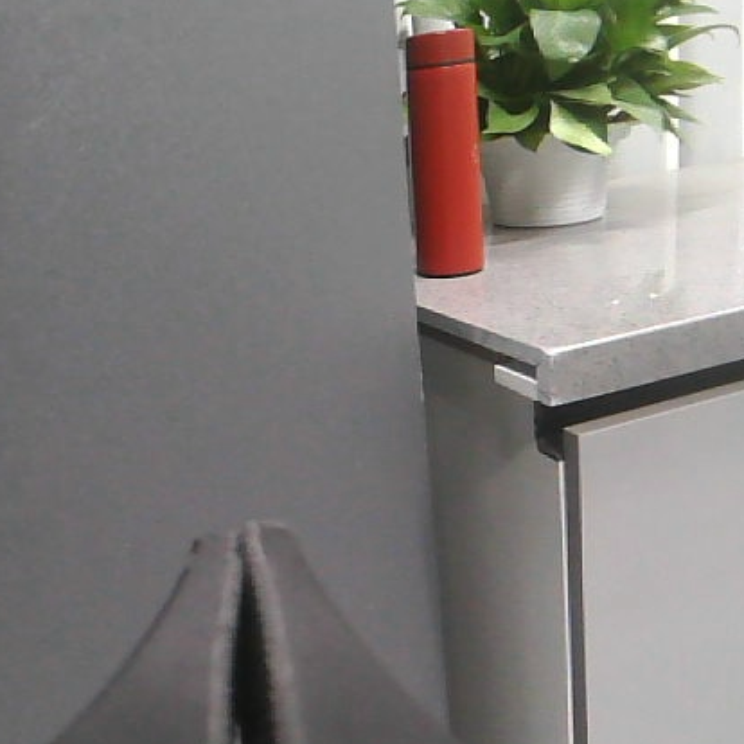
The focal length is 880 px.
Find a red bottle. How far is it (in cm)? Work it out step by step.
Position in the image: (444, 150)
Edge pixels: (438, 32), (453, 274)
Span in the image = √((453 - 438)² + (274 - 32)²) = 242 px
True span ≈ 25.2 cm
Distance from the camera = focal length · true span / span in the image = 880 · 25.2 / 242 = 91.6 cm
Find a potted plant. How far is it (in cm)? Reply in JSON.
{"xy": [552, 42], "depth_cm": 107.3}
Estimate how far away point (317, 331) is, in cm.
59.3
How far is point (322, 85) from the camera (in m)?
0.561
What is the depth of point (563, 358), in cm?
68.3
